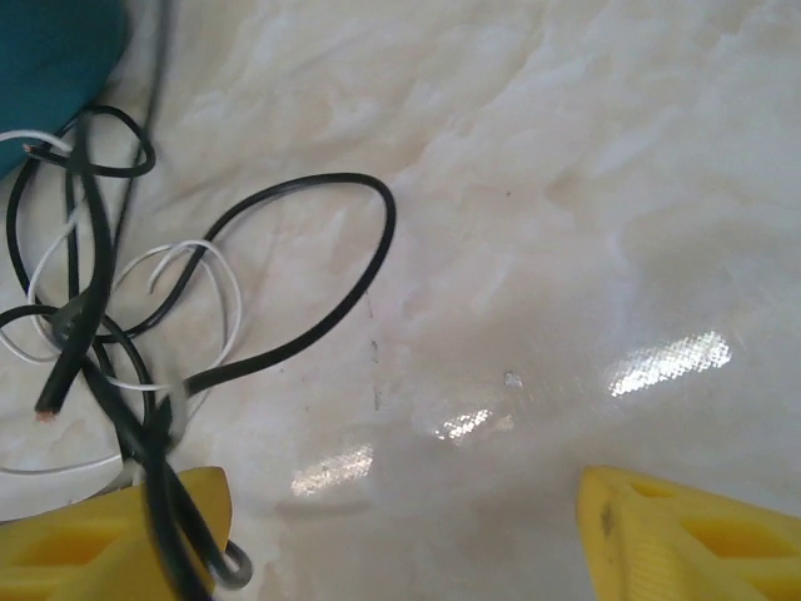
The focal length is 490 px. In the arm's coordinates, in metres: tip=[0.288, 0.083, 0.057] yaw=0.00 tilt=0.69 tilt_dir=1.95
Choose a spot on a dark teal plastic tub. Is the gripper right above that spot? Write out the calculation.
Dark teal plastic tub: pixel (63, 46)
Where the gripper would land: (453, 461)
Gap right in the picture ≈ -0.128 m
Gap up in the picture ≈ 0.138 m
Picture right, in the arm's axes = (cos(yaw), sin(yaw)) = (cos(0.00), sin(0.00)) = (1.000, 0.000)
Picture up, in the arm's axes = (-sin(yaw), cos(yaw)) = (0.000, 1.000)
Move = gap right × picture right + gap up × picture up = -0.128 × (1.000, 0.000) + 0.138 × (0.000, 1.000) = (-0.128, 0.138) m
New position = tip + move = (0.288, 0.083) + (-0.128, 0.138) = (0.160, 0.221) m
Distance to move = √((-0.128)² + 0.138²) = 0.188 m
Lined up (within 0.02 m)? 0.188 ≥ 0.02, so no
